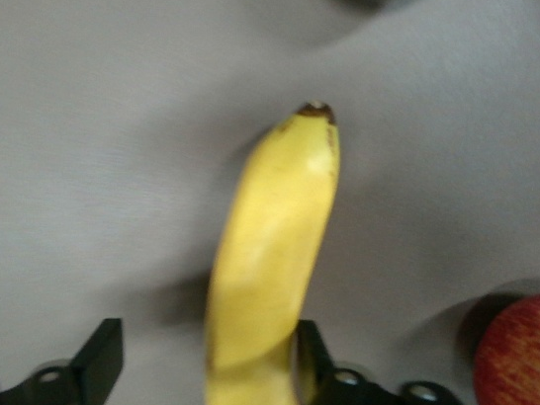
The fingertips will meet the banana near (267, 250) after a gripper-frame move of 2.3 cm to the right, 4.7 cm up and 2.3 cm back.
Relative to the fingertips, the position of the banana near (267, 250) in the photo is higher.
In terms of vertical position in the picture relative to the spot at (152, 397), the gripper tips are further up.
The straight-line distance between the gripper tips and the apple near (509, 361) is 11.6 cm.
